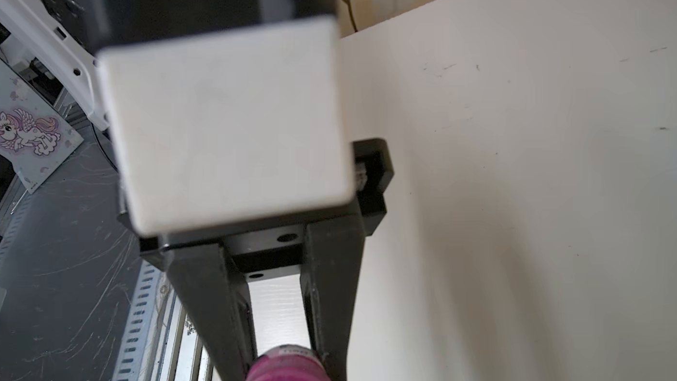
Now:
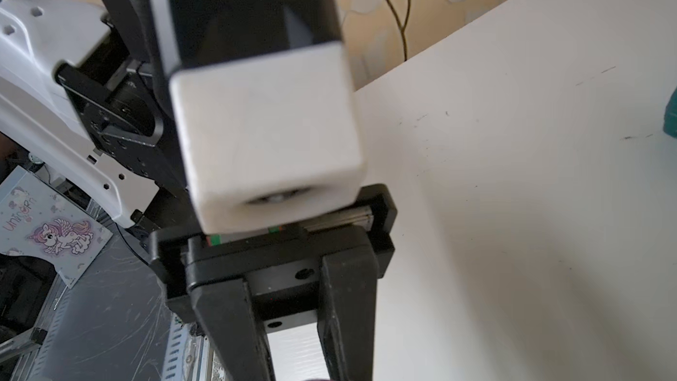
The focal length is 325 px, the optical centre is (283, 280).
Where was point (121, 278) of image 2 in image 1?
[92, 191]
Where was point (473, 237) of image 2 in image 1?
[484, 207]
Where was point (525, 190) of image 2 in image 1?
[547, 165]
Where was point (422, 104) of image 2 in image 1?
[453, 50]
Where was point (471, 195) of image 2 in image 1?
[490, 162]
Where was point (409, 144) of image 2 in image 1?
[432, 94]
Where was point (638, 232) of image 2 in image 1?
[652, 229]
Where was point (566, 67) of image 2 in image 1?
[615, 37]
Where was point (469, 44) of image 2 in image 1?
out of view
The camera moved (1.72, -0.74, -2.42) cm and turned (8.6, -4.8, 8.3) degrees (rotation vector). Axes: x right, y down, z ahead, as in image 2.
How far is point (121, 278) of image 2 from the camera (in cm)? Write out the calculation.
Same point in image 1: (92, 191)
Lens distortion: small
With the camera's turn undone = (92, 191) rotated by (-8.6, 4.8, -8.3) degrees = (124, 269)
Parallax in y = 269 - 278 = -9 px, too small to triangulate
Estimated depth ≈ 62.2 cm
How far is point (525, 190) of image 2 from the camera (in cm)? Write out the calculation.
Same point in image 1: (547, 165)
Lens distortion: small, but non-square pixels can throw off triangulation
Estimated depth ≈ 30.7 cm
